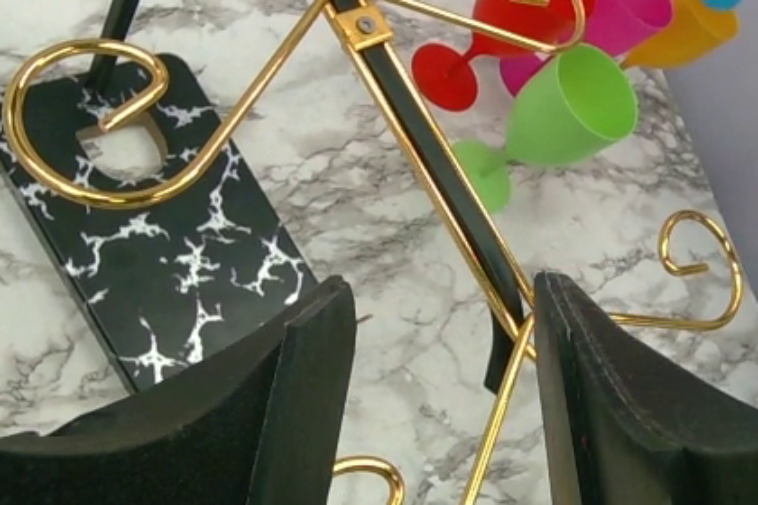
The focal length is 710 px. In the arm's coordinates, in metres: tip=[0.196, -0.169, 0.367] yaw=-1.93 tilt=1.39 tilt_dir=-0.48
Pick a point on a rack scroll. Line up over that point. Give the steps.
Rack scroll: pixel (345, 0)
Spot straight below the gripper: (129, 470)
Offset right in the picture ≈ 0.000 m
Offset up in the picture ≈ 0.142 m
Picture right, in the arm's axes = (cos(yaw), sin(yaw)) = (cos(-1.93), sin(-1.93)) = (-0.352, -0.936)
Picture up, in the arm's axes = (-sin(yaw), cos(yaw)) = (0.936, -0.352)
Move = offset right · picture right + offset up · picture up = 0.000 · (-0.352, -0.936) + 0.142 · (0.936, -0.352) = (0.133, -0.050) m
Goal = tip + move = (0.196, -0.169) + (0.133, -0.050) = (0.329, -0.219) m
Distance to move = √(0.133² + (-0.050)²) = 0.142 m
Already lined up (within 0.02 m)? 0.142 ≥ 0.02, so no
